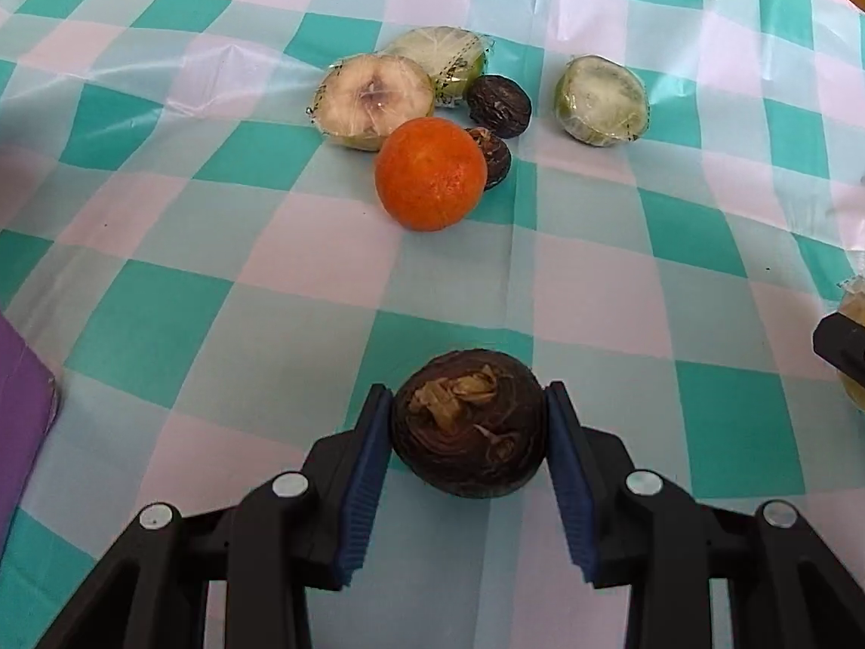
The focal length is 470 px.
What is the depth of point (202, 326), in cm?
14.6
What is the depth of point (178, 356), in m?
0.136
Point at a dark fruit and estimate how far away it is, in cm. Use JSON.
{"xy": [469, 418], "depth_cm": 10.5}
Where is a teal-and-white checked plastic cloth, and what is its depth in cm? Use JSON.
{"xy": [113, 67], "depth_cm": 19.1}
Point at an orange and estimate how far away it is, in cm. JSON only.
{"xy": [432, 169], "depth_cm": 16.7}
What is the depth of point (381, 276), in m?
0.174
